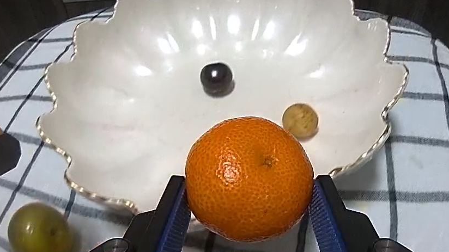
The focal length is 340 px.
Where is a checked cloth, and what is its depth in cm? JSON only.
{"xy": [436, 154], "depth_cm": 24.2}
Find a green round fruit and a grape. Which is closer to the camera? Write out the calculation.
Green round fruit: at (38, 232), depth ≈ 17.4 cm
Grape: at (216, 78), depth ≈ 29.1 cm
Depths: 17.4 < 29.1
Closer to the camera: green round fruit
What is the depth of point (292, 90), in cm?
30.4
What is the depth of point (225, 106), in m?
0.293
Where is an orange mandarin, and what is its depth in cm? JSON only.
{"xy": [248, 178], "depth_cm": 10.4}
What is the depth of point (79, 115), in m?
0.250
